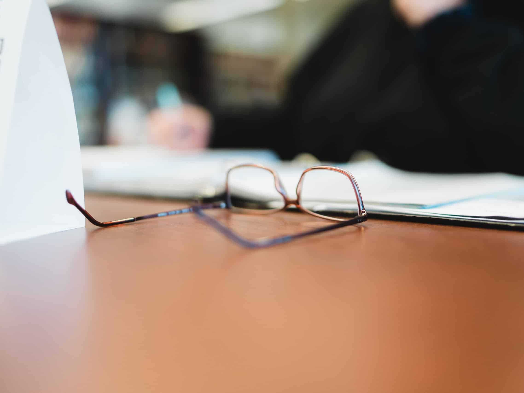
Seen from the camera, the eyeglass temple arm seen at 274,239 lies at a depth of 0.299 meters.
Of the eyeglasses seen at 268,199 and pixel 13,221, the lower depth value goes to pixel 13,221.
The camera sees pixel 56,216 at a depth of 0.316 meters.
